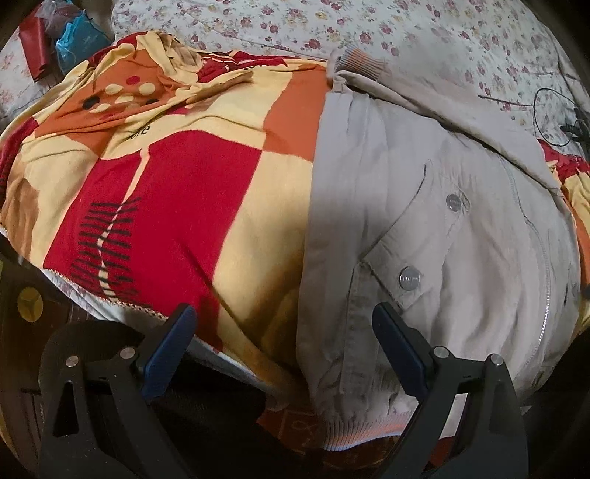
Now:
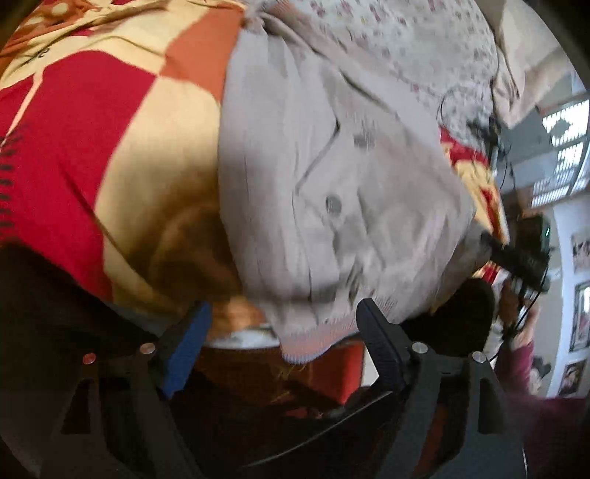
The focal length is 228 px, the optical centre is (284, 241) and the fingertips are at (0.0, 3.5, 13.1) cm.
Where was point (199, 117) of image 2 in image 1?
[306, 188]
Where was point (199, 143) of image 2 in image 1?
[306, 215]
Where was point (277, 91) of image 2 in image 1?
[364, 155]
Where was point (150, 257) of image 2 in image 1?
[265, 326]
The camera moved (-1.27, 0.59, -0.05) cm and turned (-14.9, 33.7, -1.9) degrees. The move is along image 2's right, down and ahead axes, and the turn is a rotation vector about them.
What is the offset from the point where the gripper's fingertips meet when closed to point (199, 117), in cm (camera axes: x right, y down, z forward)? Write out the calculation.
Same point in image 1: (306, 188)
Lens distortion: too large to triangulate
Depth ~ 13.1 cm
Right of the camera ~ -5.8 cm
Down from the camera ~ -8.4 cm
Offset = (right, down, depth) - fingertips = (-5.8, -8.4, 13.1) - (0.0, 3.5, 13.1) = (-5.8, -11.9, 0.0) cm
Between the fingers? no
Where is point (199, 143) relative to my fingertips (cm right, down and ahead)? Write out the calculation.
Same point in image 1: (306, 215)
Lens distortion: too large to triangulate
Depth ~ 13.0 cm
Right of the camera ~ -5.5 cm
Down from the camera ~ -6.3 cm
Offset = (right, down, depth) - fingertips = (-5.5, -6.3, 13.0) - (0.0, 3.5, 13.1) = (-5.5, -9.8, -0.1) cm
Between the fingers? no
